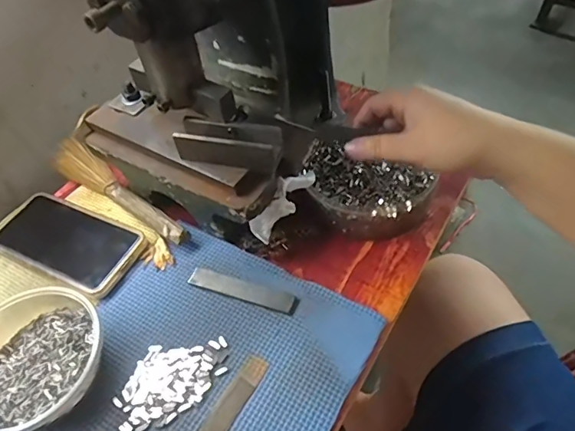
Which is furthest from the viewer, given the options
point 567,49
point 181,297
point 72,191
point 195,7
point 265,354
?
point 567,49

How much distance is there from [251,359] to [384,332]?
112 millimetres

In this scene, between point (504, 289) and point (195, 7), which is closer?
point (195, 7)

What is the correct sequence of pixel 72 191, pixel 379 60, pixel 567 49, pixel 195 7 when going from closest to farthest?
pixel 195 7, pixel 72 191, pixel 379 60, pixel 567 49

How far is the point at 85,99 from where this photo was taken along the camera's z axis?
67.0 cm

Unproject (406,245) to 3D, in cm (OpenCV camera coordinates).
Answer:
(11.4, 2.9, 43.9)

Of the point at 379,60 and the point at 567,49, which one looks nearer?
the point at 379,60

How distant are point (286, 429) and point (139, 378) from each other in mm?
124

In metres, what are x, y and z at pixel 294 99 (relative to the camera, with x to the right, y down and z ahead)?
(0.008, -0.134, 0.531)

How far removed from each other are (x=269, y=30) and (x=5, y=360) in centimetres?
36.5

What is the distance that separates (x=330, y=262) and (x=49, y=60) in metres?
0.49

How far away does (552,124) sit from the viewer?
211.9cm

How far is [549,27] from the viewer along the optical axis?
216.9 centimetres

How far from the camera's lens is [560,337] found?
1155mm

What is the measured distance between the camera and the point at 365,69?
946 mm

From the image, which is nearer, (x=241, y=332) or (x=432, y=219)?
(x=241, y=332)

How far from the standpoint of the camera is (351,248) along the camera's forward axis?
444 millimetres

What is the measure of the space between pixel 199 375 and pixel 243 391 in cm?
3.8

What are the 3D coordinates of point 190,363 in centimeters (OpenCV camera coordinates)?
(-7.8, 11.9, 37.1)

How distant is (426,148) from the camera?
348 mm

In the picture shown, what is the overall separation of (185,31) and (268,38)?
0.352ft

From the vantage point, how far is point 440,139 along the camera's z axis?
0.34m

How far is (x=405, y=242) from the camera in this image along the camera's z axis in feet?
1.45
